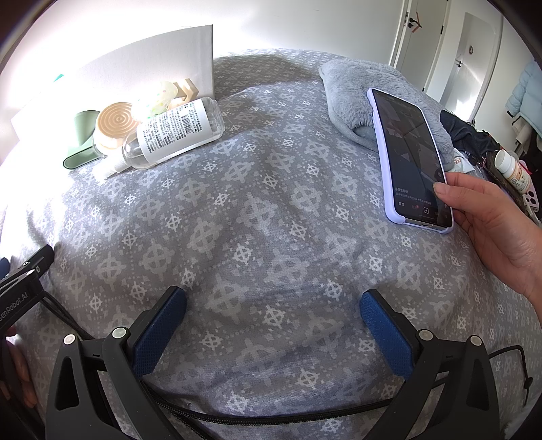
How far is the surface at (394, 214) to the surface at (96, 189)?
roughly 27.1 centimeters
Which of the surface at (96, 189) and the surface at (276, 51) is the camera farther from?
My answer is the surface at (276, 51).
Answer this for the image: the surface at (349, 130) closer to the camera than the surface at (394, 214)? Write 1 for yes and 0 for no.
0
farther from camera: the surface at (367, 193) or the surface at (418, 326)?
That would be the surface at (367, 193).
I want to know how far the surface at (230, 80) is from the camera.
I'd estimate 28.6 centimeters.
